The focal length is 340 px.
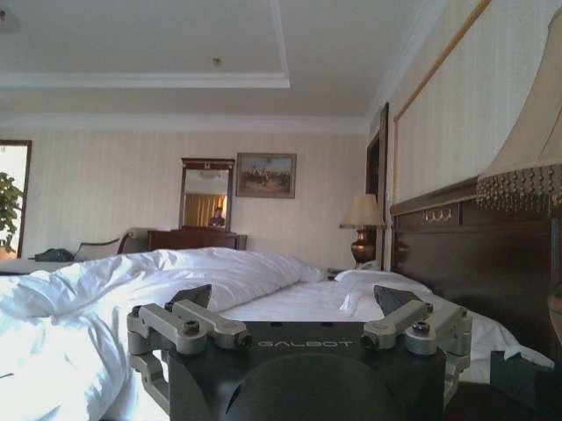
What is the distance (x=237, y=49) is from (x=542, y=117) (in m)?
3.112

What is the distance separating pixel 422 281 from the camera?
2.013 metres

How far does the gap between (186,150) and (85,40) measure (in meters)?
1.848

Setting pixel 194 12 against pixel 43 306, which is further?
pixel 194 12

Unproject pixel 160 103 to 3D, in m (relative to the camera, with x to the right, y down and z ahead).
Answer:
(-1.475, -1.390, 4.322)

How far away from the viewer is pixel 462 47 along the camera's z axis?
1708mm

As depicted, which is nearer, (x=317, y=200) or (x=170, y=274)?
(x=170, y=274)

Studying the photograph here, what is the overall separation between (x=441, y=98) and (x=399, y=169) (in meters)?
0.938

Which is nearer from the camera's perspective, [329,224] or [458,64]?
[458,64]

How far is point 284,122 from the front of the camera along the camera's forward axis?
4666mm

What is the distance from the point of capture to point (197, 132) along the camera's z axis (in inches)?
188.02

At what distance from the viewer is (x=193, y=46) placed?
319.6 centimetres

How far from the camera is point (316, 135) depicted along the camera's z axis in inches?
181.59

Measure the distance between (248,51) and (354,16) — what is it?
1.122 m

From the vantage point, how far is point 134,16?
2.762 metres

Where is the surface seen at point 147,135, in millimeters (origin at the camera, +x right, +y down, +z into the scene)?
(-1824, -1096, 4839)

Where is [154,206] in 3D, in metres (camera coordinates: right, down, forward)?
(-1.695, -0.089, 4.765)

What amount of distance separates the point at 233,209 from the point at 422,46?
300.9cm

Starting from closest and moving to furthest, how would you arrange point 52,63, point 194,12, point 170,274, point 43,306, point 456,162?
point 43,306
point 170,274
point 456,162
point 194,12
point 52,63

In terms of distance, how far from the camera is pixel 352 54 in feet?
9.871

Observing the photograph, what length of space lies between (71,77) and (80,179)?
1.523 m

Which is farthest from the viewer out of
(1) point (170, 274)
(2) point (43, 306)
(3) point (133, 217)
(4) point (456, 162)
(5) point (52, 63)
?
(3) point (133, 217)

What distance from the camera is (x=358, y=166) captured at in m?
4.536
